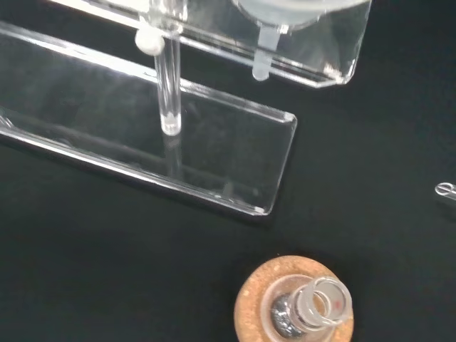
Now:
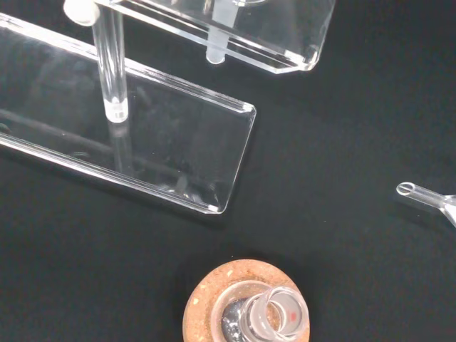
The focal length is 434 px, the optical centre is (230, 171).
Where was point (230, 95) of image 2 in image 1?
[272, 107]
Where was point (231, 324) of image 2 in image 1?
[279, 314]
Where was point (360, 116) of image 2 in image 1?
[397, 121]
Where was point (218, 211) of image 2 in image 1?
[264, 212]
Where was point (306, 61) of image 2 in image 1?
[343, 75]
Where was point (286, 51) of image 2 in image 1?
[325, 68]
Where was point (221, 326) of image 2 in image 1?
[270, 316]
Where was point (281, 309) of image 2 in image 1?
[326, 298]
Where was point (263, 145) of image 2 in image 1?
[304, 151]
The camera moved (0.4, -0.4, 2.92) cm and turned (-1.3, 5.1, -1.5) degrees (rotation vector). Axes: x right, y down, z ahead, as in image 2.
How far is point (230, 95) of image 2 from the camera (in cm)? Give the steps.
Same point in image 1: (272, 107)
Lens distortion: small
Corrected for the turn = (272, 107) rotated by (1.3, -5.1, 1.5) degrees = (235, 98)
Shift in x = 235 - 230 = 5 px, too small to triangulate
Estimated depth ~ 35.4 cm
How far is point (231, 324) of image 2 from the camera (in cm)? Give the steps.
Same point in image 1: (279, 314)
Lens distortion: small
Corrected for the turn = (279, 314) rotated by (1.3, -5.1, 1.5) degrees = (236, 303)
Shift in y = 303 - 324 = -21 px
Pixels from centre = 303 - 171 = 132 px
Depth = (focal length * move down - pixels from centre * move ahead) / shift = (434 * (-0.4) - 132 * 2.92) / (-21) = (-173.6 - 385.44) / (-21) = -559.04 / (-21) = 26.6 cm
